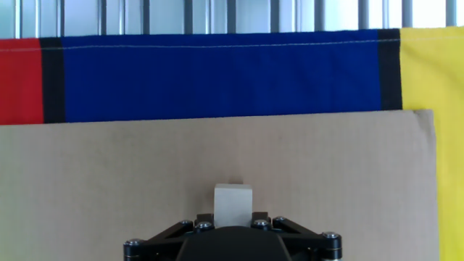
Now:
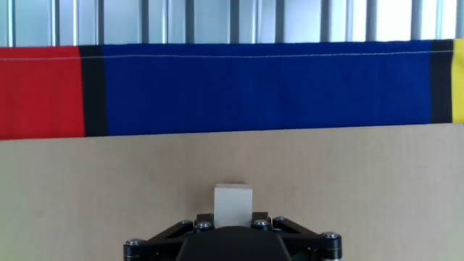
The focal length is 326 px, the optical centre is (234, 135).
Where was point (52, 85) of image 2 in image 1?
[14, 75]
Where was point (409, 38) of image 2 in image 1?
[357, 28]
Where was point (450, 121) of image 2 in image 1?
[400, 108]
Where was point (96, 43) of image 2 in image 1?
[57, 35]
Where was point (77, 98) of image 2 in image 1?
[37, 87]
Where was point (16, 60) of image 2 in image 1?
out of view
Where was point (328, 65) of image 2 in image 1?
[278, 55]
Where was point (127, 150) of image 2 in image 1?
[83, 137]
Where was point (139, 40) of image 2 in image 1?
[99, 33]
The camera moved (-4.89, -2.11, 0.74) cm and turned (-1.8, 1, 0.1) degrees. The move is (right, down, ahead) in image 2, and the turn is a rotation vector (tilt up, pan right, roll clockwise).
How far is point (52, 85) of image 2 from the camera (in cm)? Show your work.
Same point in image 1: (14, 75)
Lens distortion: small
Without the rotation = (14, 75) rotated by (1.8, -1, -0.1) degrees = (4, 64)
Shift in x = 4 - 52 = -48 px
Pixels from centre = 4 - 234 = -230 px
Depth = (focal length * move right - pixels from centre * move ahead) / shift = (326 * (-4.89) - (-230) * 0.74) / (-48) = (-1594.14 - (-170.2)) / (-48) = -1423.94 / (-48) = 29.7 cm
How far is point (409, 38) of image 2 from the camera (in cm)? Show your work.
Same point in image 1: (357, 28)
Lens distortion: small
Without the rotation = (357, 28) rotated by (1.8, -1, -0.1) degrees = (352, 17)
Shift in x = 352 - 409 = -57 px
Pixels from centre = 352 - 234 = 118 px
Depth = (focal length * move right - pixels from centre * move ahead) / shift = (326 * (-4.89) - 118 * 0.74) / (-57) = (-1594.14 - 87.32) / (-57) = -1681.46 / (-57) = 29.5 cm
